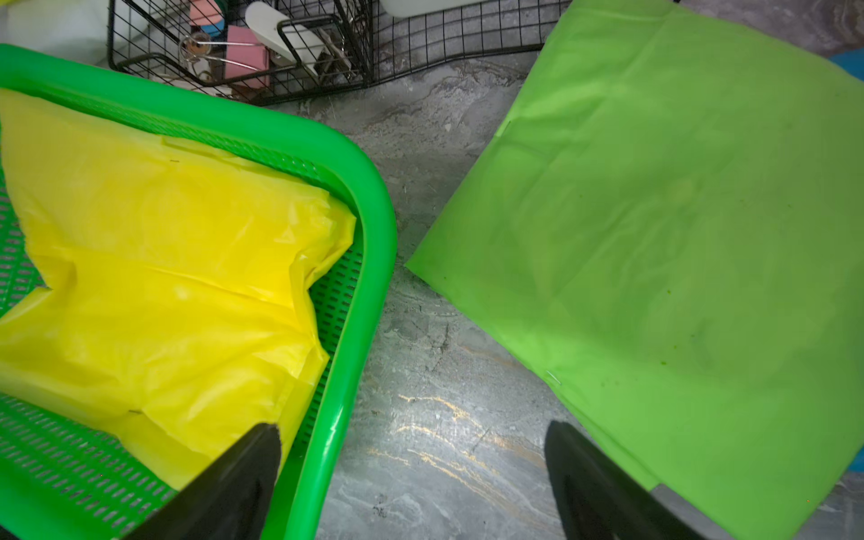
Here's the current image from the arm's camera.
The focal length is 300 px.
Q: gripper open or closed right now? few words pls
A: Open, jaws apart
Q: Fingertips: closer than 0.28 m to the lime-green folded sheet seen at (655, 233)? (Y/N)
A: Y
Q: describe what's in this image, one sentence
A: A wrist-camera view looks down at a grey marbled surface with a plastic basket on the left holding a crumpled yellow sheet, a large lime-green sheet on the right, a black wire basket of small items at the top, and two dark, blurry gripper fingers at the bottom.
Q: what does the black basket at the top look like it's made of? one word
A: Metal
